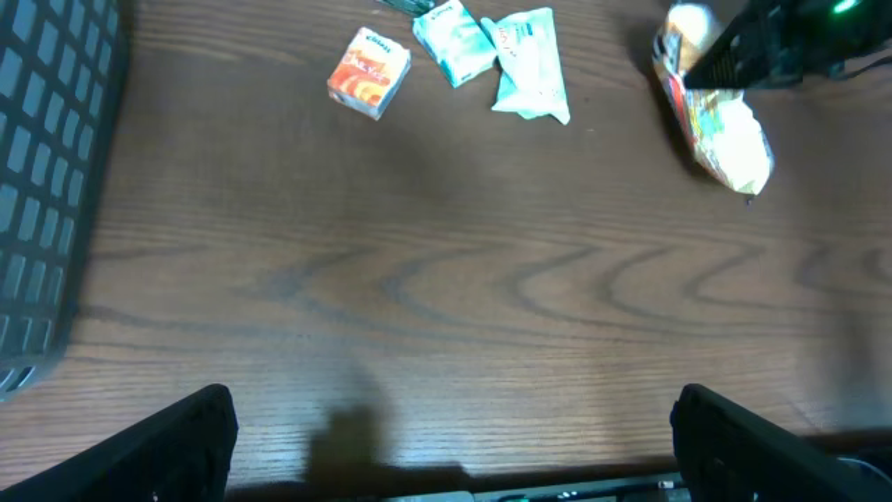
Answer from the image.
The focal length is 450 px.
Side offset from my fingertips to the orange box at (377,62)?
Roughly 0.067 metres left for the orange box at (377,62).
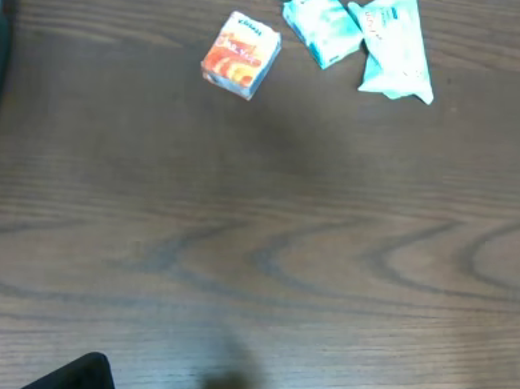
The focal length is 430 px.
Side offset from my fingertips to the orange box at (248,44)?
Roughly 0.067 metres left for the orange box at (248,44).
